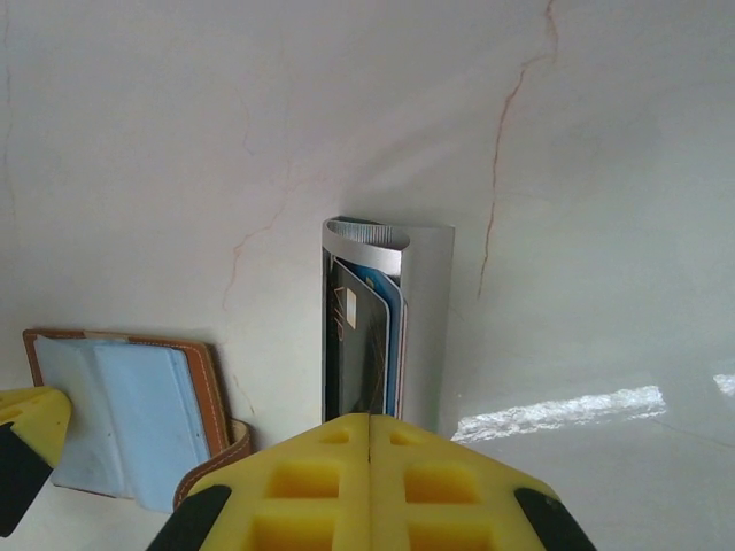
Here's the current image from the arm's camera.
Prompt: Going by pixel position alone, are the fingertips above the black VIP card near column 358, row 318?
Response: no

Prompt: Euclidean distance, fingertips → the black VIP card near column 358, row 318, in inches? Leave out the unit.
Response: 2.0

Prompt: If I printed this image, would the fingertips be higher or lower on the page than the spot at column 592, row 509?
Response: higher

